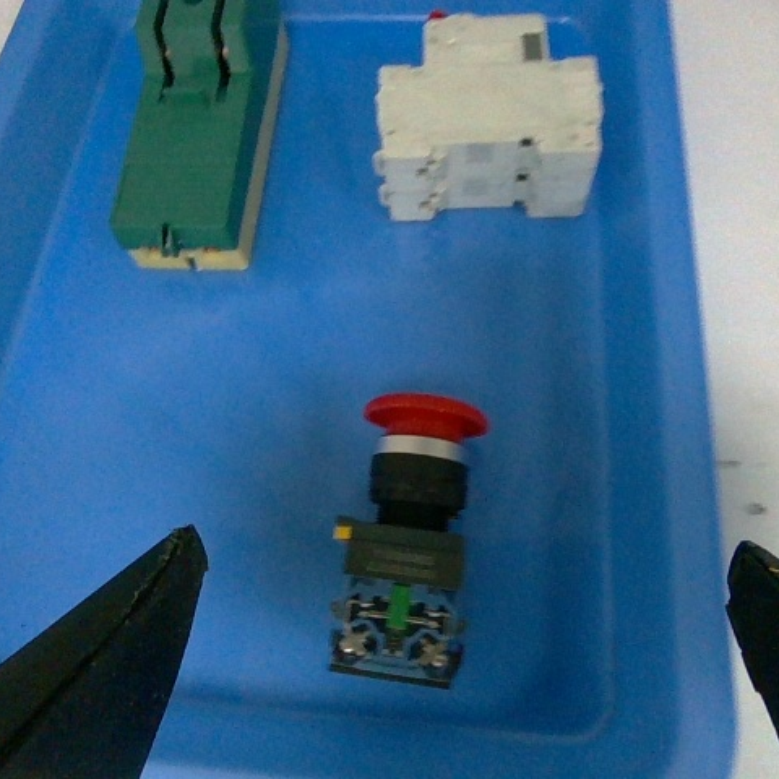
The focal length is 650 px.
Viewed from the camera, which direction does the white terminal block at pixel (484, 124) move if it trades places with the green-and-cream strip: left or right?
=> left
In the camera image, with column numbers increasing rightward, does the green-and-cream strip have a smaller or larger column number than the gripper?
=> smaller
